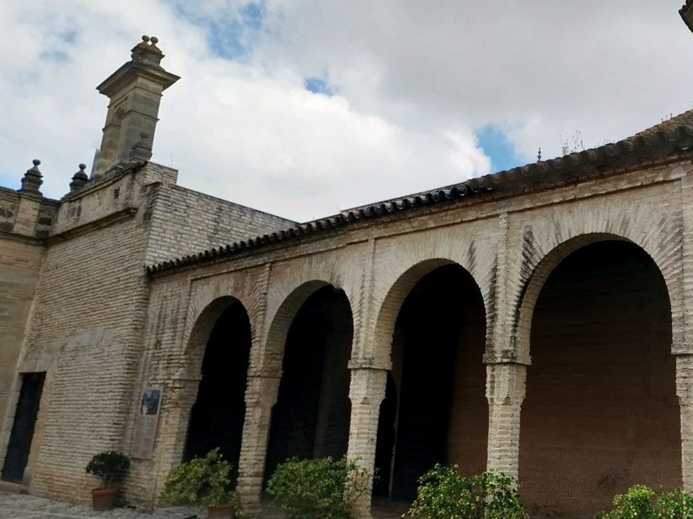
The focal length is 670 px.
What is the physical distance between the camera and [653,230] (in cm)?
702

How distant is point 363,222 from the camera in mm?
10341

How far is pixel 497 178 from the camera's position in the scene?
8.46m

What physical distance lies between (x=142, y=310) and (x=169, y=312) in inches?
35.8

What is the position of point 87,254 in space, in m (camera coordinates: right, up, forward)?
(-5.75, 0.10, 16.34)

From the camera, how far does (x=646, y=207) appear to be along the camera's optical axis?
7.14 meters

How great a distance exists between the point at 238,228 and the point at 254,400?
5.77m

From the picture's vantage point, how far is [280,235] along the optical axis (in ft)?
38.1

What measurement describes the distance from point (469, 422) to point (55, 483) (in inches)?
339

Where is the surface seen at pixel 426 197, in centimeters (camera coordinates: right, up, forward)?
(114, 87, 935)

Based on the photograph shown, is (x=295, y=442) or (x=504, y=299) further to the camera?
(x=295, y=442)

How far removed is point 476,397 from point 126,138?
10.4 m

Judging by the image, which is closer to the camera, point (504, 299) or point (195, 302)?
point (504, 299)

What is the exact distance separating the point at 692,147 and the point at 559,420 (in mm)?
5717

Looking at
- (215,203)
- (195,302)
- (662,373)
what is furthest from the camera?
(215,203)

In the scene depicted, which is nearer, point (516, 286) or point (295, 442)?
point (516, 286)

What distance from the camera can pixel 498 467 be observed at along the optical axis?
25.1 feet

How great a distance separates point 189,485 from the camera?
10943 millimetres

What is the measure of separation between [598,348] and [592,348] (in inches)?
4.8

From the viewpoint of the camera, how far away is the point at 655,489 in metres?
9.38

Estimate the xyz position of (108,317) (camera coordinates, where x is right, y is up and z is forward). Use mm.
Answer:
(-4868, -1226, 14981)

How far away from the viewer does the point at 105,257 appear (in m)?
15.7

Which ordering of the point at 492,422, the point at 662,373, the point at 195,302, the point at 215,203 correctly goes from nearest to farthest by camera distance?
the point at 492,422
the point at 662,373
the point at 195,302
the point at 215,203
